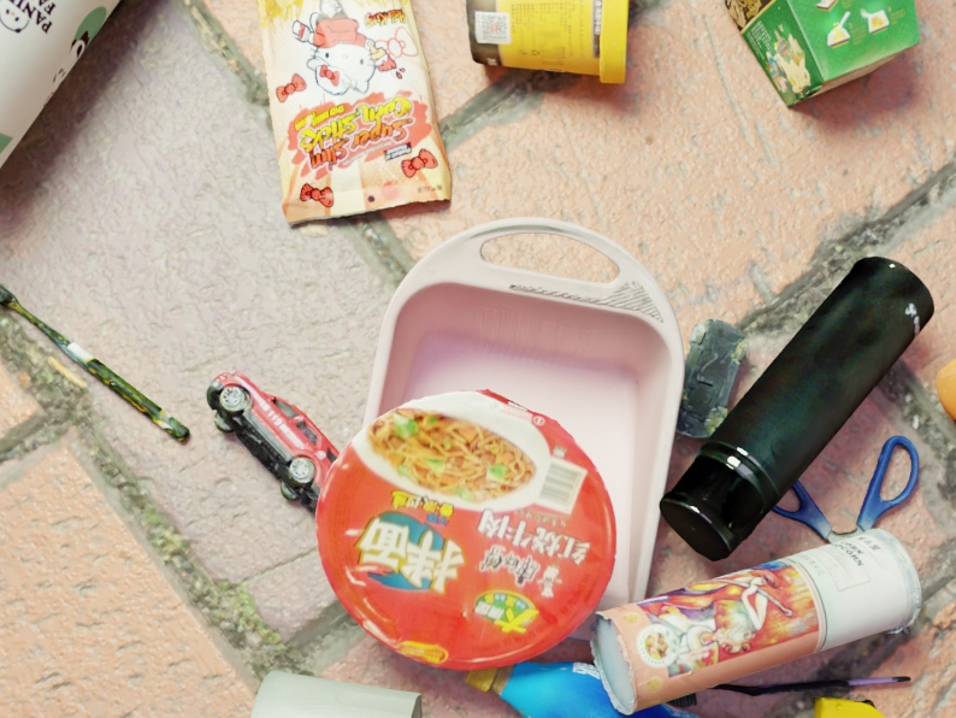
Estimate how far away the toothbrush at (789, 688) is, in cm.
79.5
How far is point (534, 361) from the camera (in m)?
0.676
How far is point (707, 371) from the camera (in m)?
0.793
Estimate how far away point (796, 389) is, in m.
0.747
